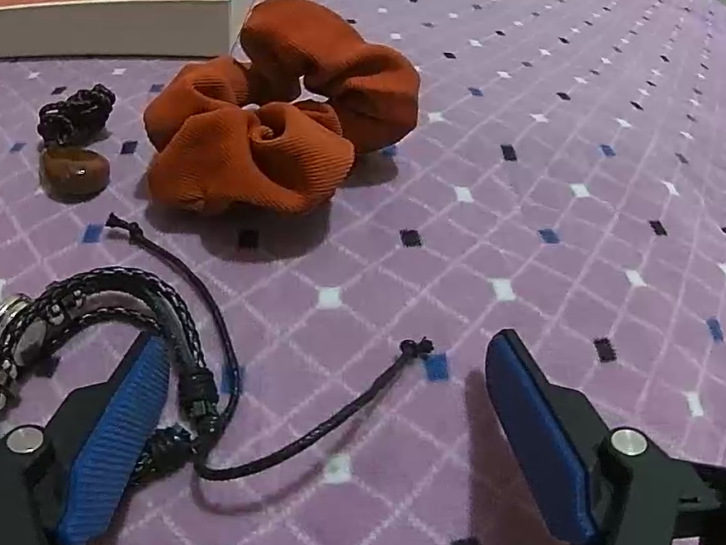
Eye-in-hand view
Q: What's the minimum gripper opening that fits around the orange scrunchie @ <278, 156>?
A: The width of the orange scrunchie @ <278, 156> is 8.2 cm.
Q: Which one's further back, the orange scrunchie @ <278, 156> or the brown stone @ <72, 171>?
A: Measured from the camera, the farther of the orange scrunchie @ <278, 156> and the brown stone @ <72, 171> is the brown stone.
